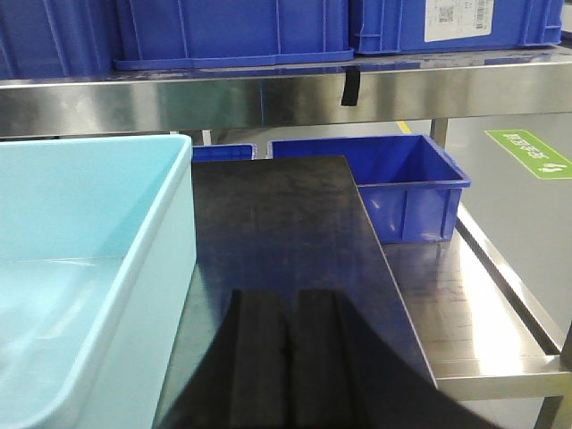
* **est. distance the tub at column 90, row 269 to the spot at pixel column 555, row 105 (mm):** 532
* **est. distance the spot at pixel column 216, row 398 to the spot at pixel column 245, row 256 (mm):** 306
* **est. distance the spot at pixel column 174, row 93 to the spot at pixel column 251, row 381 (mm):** 465
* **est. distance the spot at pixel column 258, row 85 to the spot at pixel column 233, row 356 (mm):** 442
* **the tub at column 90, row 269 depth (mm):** 356
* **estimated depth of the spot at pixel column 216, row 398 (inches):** 3
